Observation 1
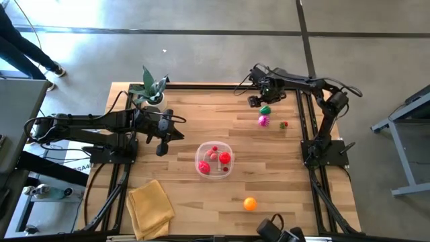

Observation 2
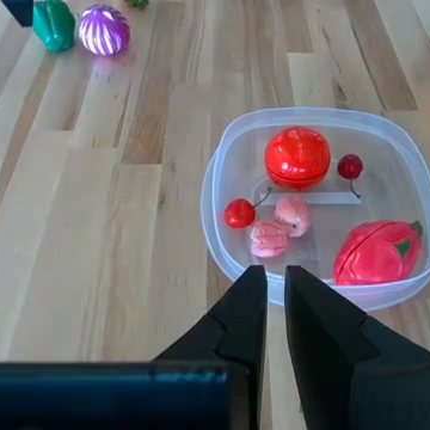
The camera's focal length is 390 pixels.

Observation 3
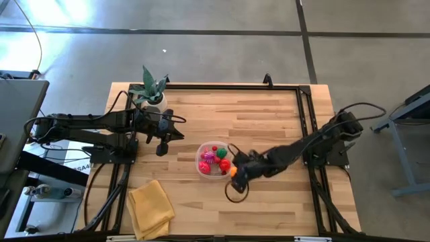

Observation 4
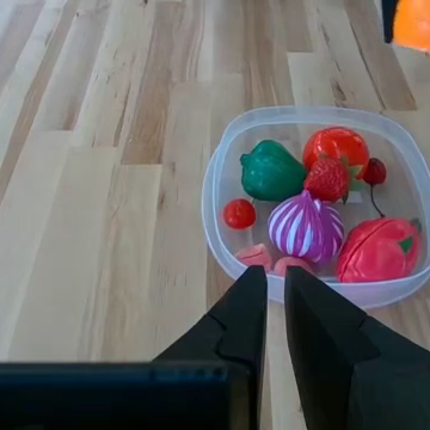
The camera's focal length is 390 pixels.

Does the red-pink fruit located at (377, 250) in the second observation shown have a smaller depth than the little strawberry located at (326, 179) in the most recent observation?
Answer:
Yes
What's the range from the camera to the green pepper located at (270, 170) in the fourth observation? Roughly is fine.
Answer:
31 cm
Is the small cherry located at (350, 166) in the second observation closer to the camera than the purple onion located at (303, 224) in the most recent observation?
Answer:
No
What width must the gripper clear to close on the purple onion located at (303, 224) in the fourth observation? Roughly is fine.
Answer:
6 cm
